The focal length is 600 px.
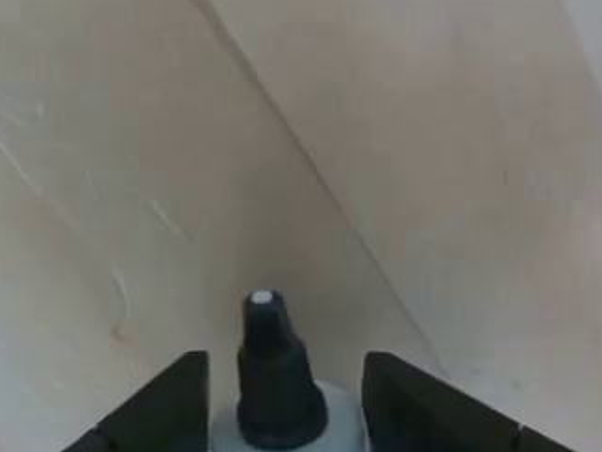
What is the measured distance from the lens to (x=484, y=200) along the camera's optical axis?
4.23 inches

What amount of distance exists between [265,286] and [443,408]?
42mm

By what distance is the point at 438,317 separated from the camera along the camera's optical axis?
116 millimetres

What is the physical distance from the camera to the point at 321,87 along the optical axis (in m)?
0.099

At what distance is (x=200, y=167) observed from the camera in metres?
0.103

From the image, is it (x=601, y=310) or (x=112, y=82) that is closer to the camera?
(x=112, y=82)

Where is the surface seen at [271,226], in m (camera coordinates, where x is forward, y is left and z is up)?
(0.107, 0.006, 0.000)

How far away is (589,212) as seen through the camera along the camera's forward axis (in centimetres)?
10.9

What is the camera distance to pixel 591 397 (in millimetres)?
125

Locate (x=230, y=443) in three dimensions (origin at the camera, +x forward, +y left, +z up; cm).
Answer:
(9.2, 1.1, -3.4)

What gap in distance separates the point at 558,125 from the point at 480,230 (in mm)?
21

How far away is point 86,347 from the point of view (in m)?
0.115

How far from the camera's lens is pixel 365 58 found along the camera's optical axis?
97 millimetres

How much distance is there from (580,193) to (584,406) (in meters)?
0.046

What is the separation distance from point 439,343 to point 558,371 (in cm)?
2.4

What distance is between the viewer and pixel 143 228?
0.106m

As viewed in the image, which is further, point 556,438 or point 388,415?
point 556,438

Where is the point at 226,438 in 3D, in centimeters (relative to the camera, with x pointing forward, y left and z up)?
(9.3, 1.2, -3.4)

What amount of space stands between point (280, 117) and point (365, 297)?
1.46 inches

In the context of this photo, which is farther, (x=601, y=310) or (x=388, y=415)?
(x=601, y=310)

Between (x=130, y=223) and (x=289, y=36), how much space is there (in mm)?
42
